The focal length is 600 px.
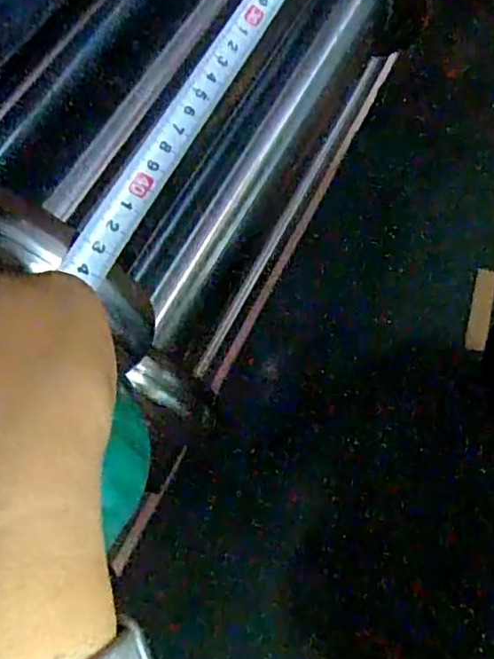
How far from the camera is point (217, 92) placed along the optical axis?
25.1 cm

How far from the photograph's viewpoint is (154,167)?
23.8 cm

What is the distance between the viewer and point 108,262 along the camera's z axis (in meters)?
0.23

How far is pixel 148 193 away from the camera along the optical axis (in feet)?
0.77

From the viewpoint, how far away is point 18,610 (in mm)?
104

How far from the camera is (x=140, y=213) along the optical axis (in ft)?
0.77

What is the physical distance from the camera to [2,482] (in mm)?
115

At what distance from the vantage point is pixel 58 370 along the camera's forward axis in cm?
13.7
